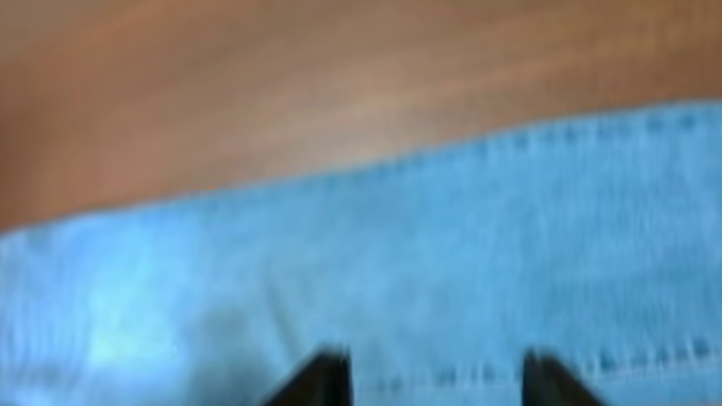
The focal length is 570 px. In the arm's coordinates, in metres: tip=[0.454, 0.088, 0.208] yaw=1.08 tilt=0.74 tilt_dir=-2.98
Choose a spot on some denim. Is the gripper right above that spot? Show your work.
Denim: pixel (668, 241)
Going straight down, the gripper lands at: (651, 287)
Offset right in the image ≈ 0.010 m
Offset up in the image ≈ 0.024 m
Image right, in the arm's axes = (cos(yaw), sin(yaw)) = (cos(1.08), sin(1.08)) = (0.471, 0.882)
Image up, in the arm's axes = (-sin(yaw), cos(yaw)) = (-0.882, 0.471)
Move = offset right * image right + offset up * image up = 0.010 * (0.471, 0.882) + 0.024 * (-0.882, 0.471) = (-0.016, 0.020) m
New position = tip + move = (0.454, 0.088) + (-0.016, 0.020) = (0.438, 0.108) m
Distance to move = sqrt((-0.016)^2 + 0.020^2) = 0.026 m
Lined up (within 0.02 m)? 0.026 >= 0.02, so no
